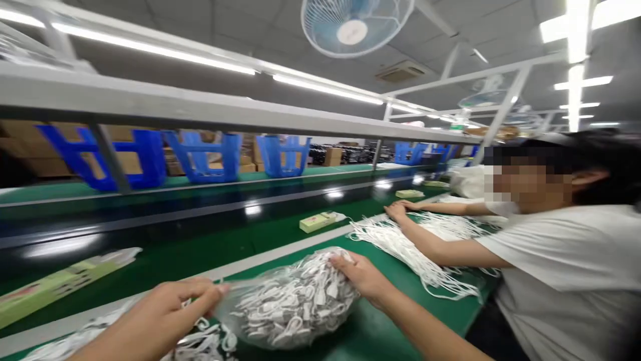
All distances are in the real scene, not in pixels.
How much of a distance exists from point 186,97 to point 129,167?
1.04 meters

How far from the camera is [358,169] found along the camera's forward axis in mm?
1781

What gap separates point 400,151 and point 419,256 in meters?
2.69

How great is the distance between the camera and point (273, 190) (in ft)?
4.66

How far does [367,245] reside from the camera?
521 millimetres

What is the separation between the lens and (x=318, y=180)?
1.52 m

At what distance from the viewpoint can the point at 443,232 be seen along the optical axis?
0.60m

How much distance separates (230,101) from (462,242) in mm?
683

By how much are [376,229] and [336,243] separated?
17.5 centimetres

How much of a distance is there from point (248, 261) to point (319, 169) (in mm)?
1249

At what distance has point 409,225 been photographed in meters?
0.57

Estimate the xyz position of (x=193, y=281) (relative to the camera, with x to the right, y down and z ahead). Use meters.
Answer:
(-0.157, 0.171, 0.201)

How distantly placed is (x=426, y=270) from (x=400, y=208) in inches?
13.60

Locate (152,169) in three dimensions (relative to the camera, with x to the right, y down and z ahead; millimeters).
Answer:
(-1003, -91, 960)

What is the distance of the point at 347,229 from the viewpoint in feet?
1.99

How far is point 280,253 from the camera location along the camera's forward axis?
463 millimetres

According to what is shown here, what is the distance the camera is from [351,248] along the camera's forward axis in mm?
513

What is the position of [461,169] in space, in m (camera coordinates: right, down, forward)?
(0.889, -0.090, 0.959)
